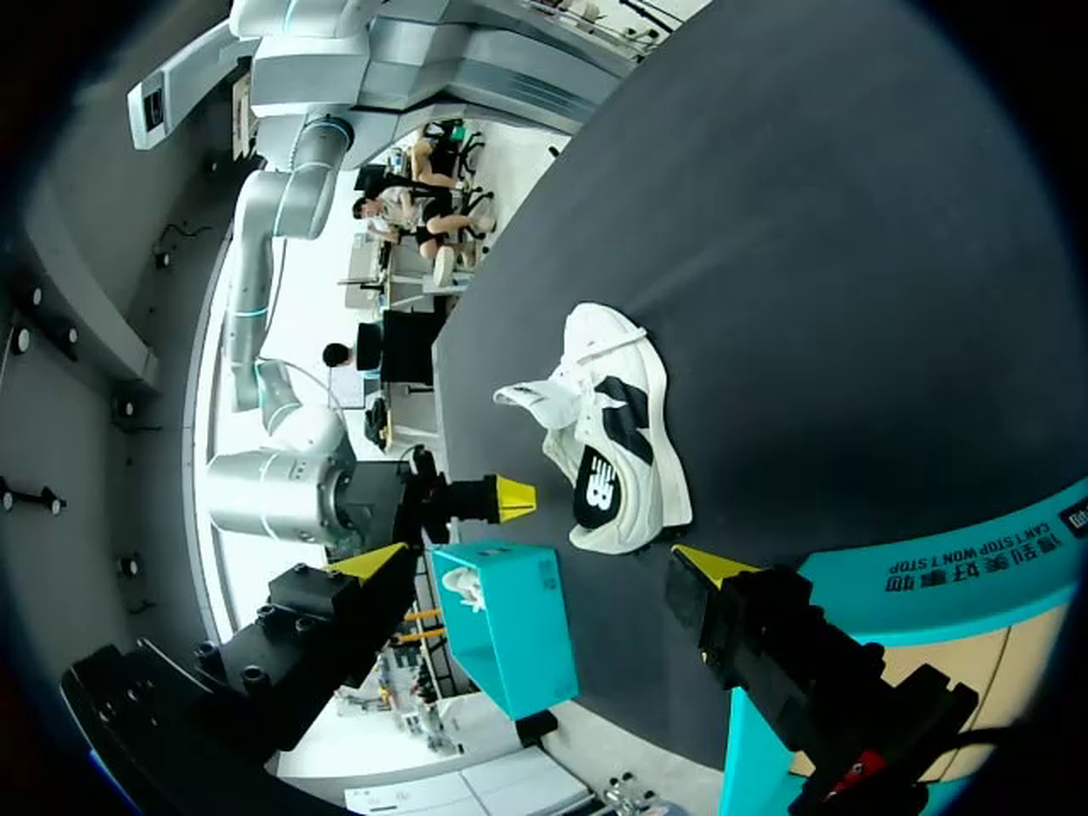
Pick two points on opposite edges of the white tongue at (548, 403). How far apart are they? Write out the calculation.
Physical size ≈ 6.5 cm
Opposite edges: (513, 386), (575, 417)
Apparent size = sqrt((575 - 513)^2 + (417 - 386)^2) = 69 px
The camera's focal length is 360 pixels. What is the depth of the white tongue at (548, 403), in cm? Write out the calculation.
Depth = focal length * physical size / apparent size = 360 * 6.5 / 69 = 33.9 cm
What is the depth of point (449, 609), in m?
0.784
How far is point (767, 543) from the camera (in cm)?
26.5
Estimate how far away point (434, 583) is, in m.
2.972
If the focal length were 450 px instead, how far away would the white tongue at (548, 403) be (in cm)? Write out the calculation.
Depth = focal length * physical size / apparent size = 450 * 6.5 / 69 = 42.4 cm
